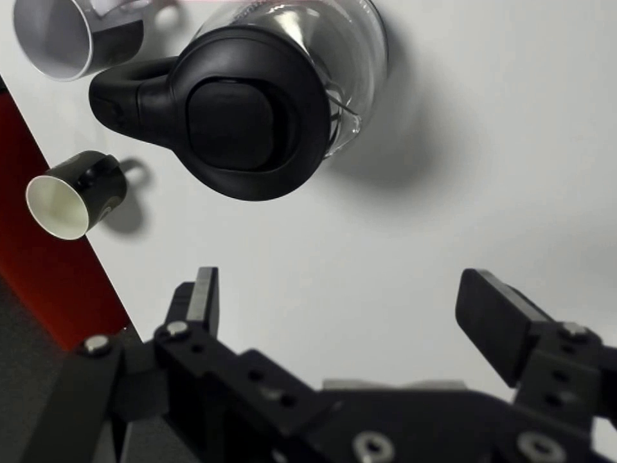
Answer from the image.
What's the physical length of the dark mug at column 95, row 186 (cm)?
12.7
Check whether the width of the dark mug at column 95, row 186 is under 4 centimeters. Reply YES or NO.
NO.
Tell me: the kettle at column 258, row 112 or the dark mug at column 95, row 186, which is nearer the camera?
kettle
